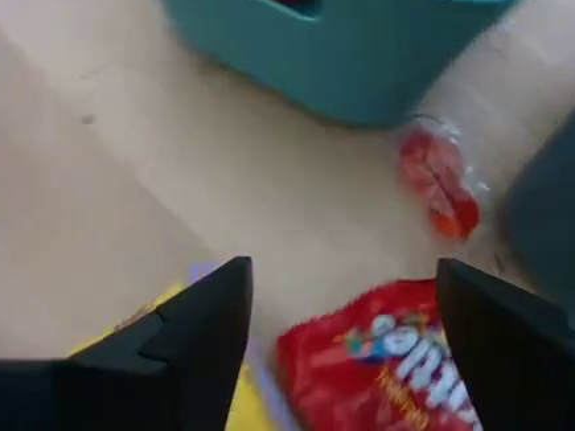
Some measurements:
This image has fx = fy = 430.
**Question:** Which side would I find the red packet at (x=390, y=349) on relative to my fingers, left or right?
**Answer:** Right

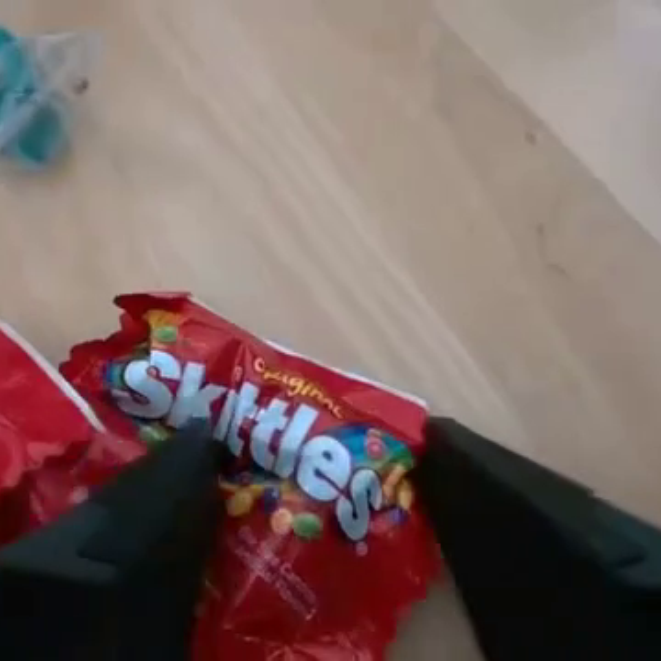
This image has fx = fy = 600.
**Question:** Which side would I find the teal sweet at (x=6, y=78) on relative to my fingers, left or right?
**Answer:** Left

